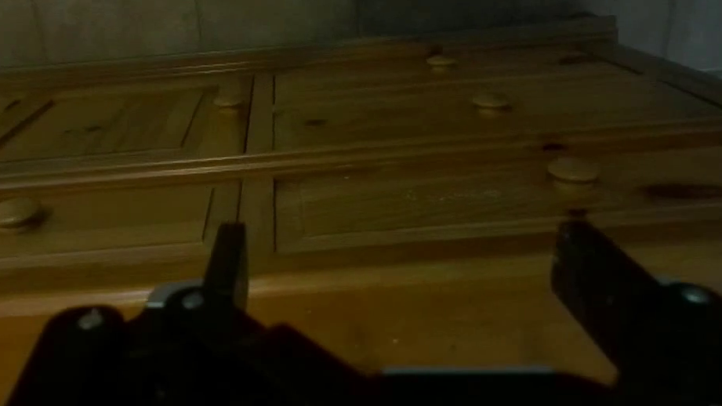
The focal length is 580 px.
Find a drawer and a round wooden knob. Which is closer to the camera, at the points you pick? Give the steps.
Drawer: pixel (492, 109), depth ≈ 69.9 cm
Round wooden knob: pixel (572, 169), depth ≈ 52.1 cm
Compare the depths: 52.1 < 69.9
Closer to the camera: round wooden knob
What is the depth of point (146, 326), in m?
0.115
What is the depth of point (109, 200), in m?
0.554
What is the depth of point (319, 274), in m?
0.321
